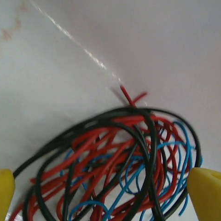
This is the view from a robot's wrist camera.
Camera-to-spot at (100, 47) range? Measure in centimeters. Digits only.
15.2
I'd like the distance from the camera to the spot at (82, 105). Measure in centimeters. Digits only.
14.4
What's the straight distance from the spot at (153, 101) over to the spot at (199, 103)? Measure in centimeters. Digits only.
7.7
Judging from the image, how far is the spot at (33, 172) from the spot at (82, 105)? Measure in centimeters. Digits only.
6.1
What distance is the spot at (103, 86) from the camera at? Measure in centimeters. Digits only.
15.5
